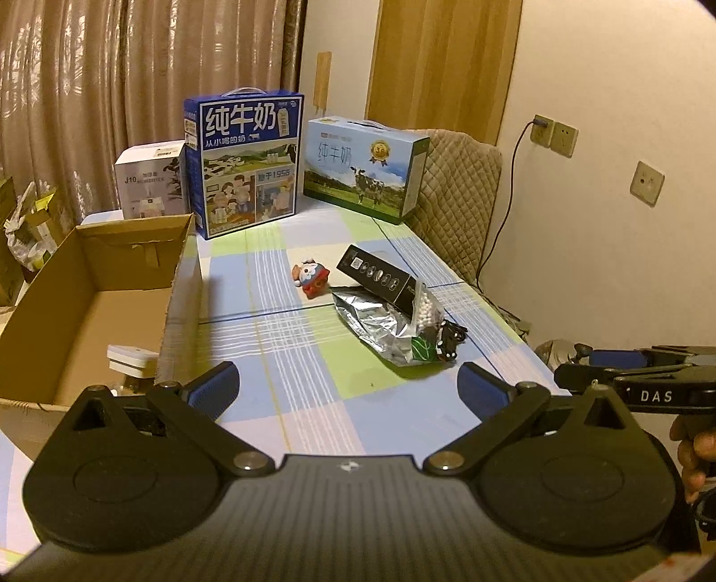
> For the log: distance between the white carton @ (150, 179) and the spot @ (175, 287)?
13.6 in
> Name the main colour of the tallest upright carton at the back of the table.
Dark blue
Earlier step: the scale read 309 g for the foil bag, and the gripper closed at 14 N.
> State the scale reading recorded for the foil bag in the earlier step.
The scale read 309 g for the foil bag.
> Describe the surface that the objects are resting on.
The objects rest on a table covered with a checked cloth in pale blue, green and white.
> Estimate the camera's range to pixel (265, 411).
13.9 in
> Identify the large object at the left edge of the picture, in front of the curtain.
An open cardboard box
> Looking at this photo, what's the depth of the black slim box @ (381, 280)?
18.0 in
